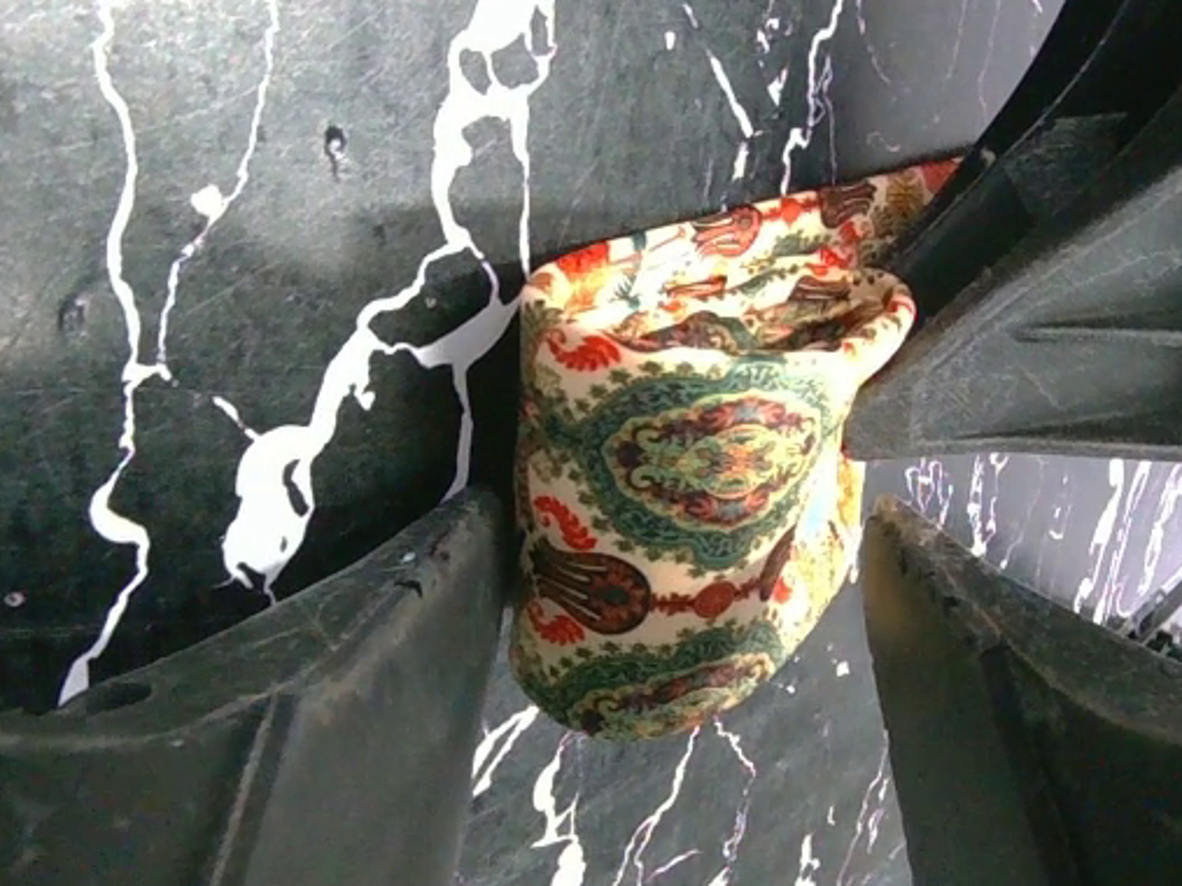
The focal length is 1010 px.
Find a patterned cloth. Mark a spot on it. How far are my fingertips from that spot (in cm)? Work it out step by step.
Where the fingertips would meet: at (678, 510), depth: about 14.9 cm
Patterned cloth: at (758, 285), depth: about 17.0 cm
Forward = object depth - fingertip depth = 17.0 - 14.9 = 2.1 cm
Right of the fingertips: about 1.3 cm
Down from the fingertips: about -3.5 cm
Straight-line distance = sqrt(forward^2 + right^2 + down^2) = sqrt(2.1^2 + 1.3^2 + (-3.5)^2) = 4.3 cm
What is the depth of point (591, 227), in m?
0.15
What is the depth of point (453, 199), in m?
0.13
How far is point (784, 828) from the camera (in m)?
0.27
